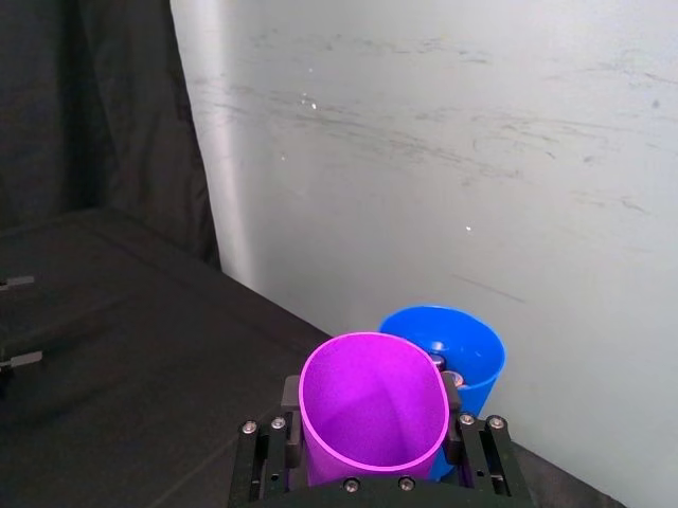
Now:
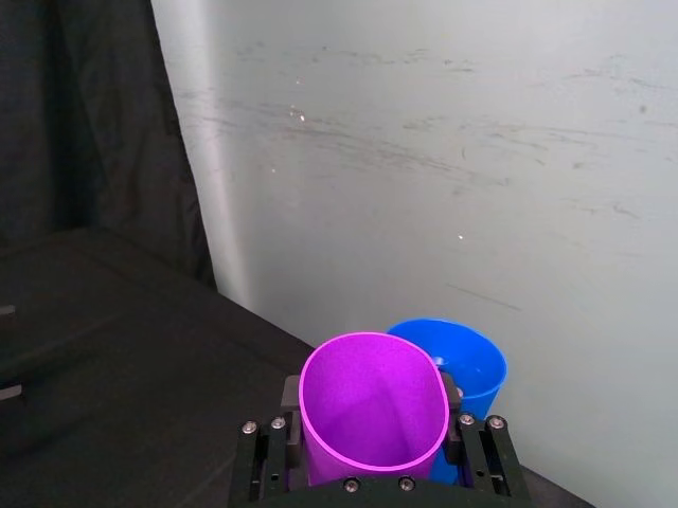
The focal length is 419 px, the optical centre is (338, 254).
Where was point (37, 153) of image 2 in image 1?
[51, 133]
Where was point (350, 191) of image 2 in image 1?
[359, 180]
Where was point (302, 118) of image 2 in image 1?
[314, 106]
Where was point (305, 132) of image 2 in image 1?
[316, 120]
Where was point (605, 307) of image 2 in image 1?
[610, 301]
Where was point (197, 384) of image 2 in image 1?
[207, 362]
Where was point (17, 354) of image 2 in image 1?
[31, 327]
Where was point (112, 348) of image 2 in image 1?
[124, 325]
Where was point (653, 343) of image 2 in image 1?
[656, 338]
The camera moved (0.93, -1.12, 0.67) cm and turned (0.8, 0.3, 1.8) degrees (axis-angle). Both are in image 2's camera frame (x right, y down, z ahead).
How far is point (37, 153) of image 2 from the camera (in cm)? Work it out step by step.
Same point in image 1: (51, 133)
Lens distortion: small
Corrected for the turn = (51, 133) rotated by (-0.8, -0.3, -1.8) degrees = (45, 148)
Disparity in x = 45 - 37 = 8 px, too small to triangulate
Estimated depth ≈ 68.4 cm
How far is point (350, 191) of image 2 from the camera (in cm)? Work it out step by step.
Same point in image 1: (359, 180)
Lens distortion: small
Corrected for the turn = (359, 180) rotated by (-0.8, -0.3, -1.8) degrees = (355, 185)
Disparity in y = 185 - 191 = -6 px, too small to triangulate
Estimated depth ≈ 74.0 cm
